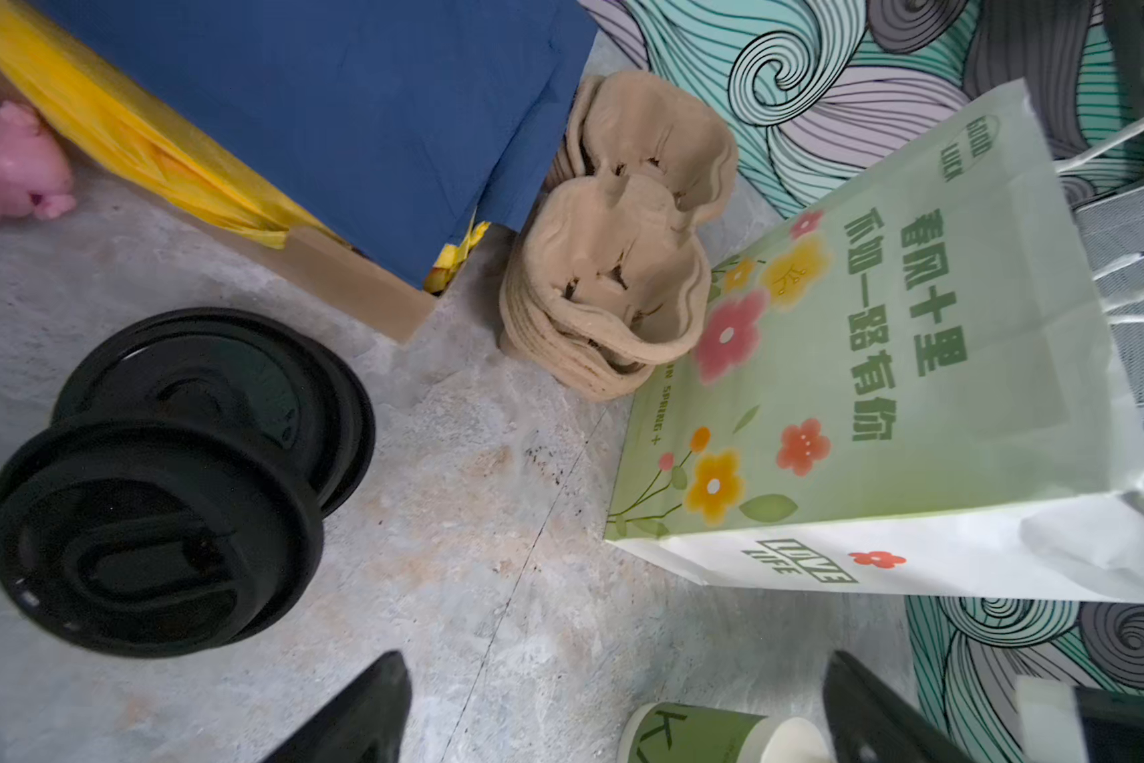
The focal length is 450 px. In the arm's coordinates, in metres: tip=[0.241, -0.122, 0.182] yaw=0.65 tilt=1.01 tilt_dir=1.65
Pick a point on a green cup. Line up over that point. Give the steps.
Green cup: at (691, 753)
Going straight down, the gripper lands at: (378, 621)
Error right in the image ≈ 0.157 m
Error up in the image ≈ -0.071 m
Image right, in the arm's axes = (cos(yaw), sin(yaw)) = (cos(0.65), sin(0.65)) = (0.796, 0.605)
Image up, in the arm's axes = (-sin(yaw), cos(yaw)) = (-0.605, 0.796)
Move = error right · image right + error up · image up = 0.157 · (0.796, 0.605) + (-0.071) · (-0.605, 0.796) = (0.168, 0.038) m
New position = tip + move = (0.241, -0.122) + (0.168, 0.038) = (0.409, -0.084) m
Length of the move = √(0.168² + 0.038²) = 0.172 m
Lined up before moving (within 0.02 m)? 0.172 ≥ 0.02, so no
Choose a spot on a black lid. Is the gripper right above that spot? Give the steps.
Black lid: at (156, 530)
Going straight down, the gripper lands at: (378, 621)
Error right in the image ≈ -0.083 m
Error up in the image ≈ 0.032 m
Image right, in the arm's axes = (cos(yaw), sin(yaw)) = (cos(0.65), sin(0.65)) = (0.796, 0.605)
Image up, in the arm's axes = (-sin(yaw), cos(yaw)) = (-0.605, 0.796)
Move = error right · image right + error up · image up = -0.083 · (0.796, 0.605) + 0.032 · (-0.605, 0.796) = (-0.085, -0.025) m
New position = tip + move = (0.241, -0.122) + (-0.085, -0.025) = (0.156, -0.147) m
Length of the move = √((-0.085)² + (-0.025)²) = 0.089 m
Lined up (within 0.02 m)? 0.089 ≥ 0.02, so no
